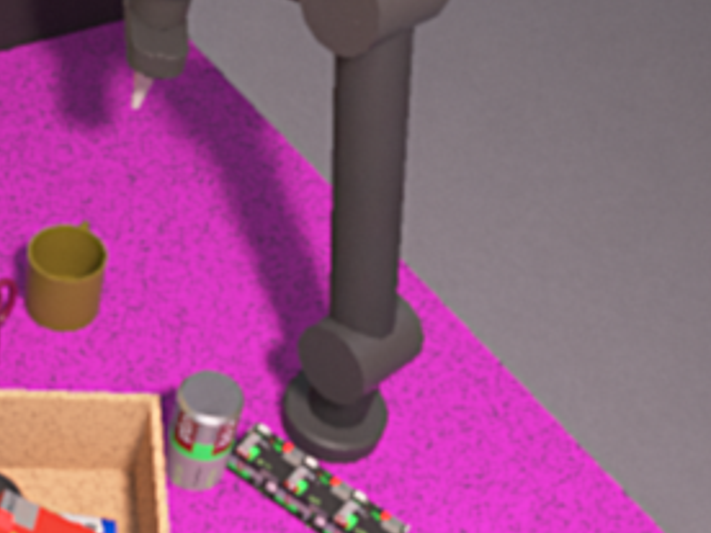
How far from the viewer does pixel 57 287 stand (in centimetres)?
130.3

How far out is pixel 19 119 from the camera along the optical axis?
1578 mm

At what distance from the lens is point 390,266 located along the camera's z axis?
1.192 m

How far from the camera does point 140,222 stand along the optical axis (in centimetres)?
150.4

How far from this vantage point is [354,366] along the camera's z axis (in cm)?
121.8

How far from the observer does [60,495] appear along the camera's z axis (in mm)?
1207

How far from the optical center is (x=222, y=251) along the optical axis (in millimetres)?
1505

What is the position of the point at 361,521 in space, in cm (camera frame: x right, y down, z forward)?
(0.4, 25.1, 123.6)

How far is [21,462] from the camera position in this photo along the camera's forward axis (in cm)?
120.8
